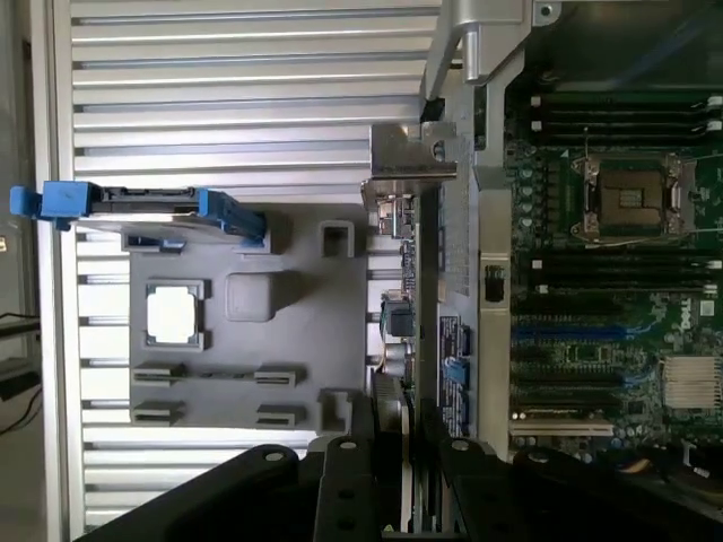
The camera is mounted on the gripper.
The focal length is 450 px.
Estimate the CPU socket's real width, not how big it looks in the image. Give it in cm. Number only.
8.7
